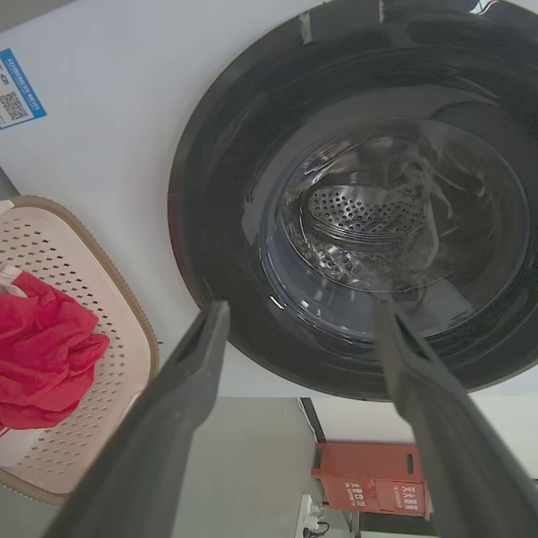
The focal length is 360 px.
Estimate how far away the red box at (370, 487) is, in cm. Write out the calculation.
Physical size ~ 29.6 cm
Opposite edges: (370, 512), (372, 443)
Size in pixels = sqrt((372 - 370)**2 + (512 - 443)**2) = 69 px
Distance = focal length * physical size / size in pixels = 360 * 29.6 / 69 = 154.4 cm
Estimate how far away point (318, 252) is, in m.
0.471
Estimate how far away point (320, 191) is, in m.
0.413
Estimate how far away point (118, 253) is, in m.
0.486
